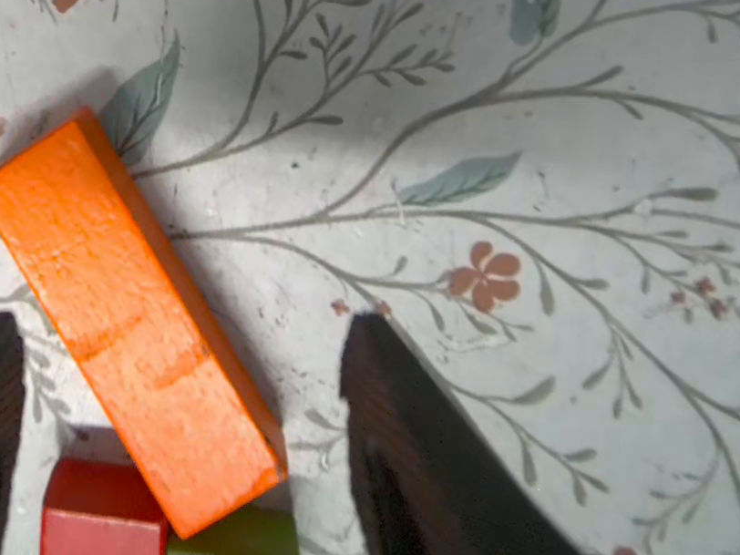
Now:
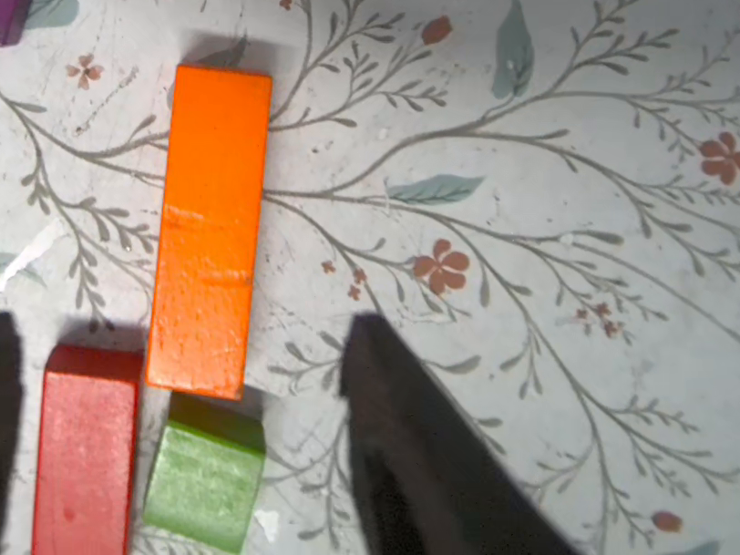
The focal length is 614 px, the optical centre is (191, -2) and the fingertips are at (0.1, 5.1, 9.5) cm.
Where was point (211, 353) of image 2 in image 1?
[217, 456]
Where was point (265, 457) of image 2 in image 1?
[300, 549]
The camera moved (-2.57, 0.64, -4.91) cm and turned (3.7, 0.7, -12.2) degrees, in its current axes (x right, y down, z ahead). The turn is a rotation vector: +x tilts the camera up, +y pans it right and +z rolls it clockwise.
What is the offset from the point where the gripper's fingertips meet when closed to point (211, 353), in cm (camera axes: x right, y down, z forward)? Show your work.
In image 1: (217, 456)
Lens distortion: small
Without the rotation = (217, 456) rotated by (-3.7, -0.7, 12.2) degrees = (104, 515)
Shift in y = 515 - 353 = 162 px
Pixels from centre = 515 - (-2) = 517 px
Depth = (focal length · move down - pixels from centre · move ahead) / shift = (614 · 0.64 - 517 · (-4.91)) / 162 = (392.96 - (-2538.47)) / 162 = 2931.43 / 162 = 18.1 cm
Right of the camera ≈ 0.6 cm
Down from the camera ≈ 9.8 cm
Offset = (right, down, depth) - fingertips = (0.6, 9.8, 18.1) - (0.1, 5.1, 9.5) = (0.5, 4.7, 8.6) cm
Would closing now pinch that exact spot? no
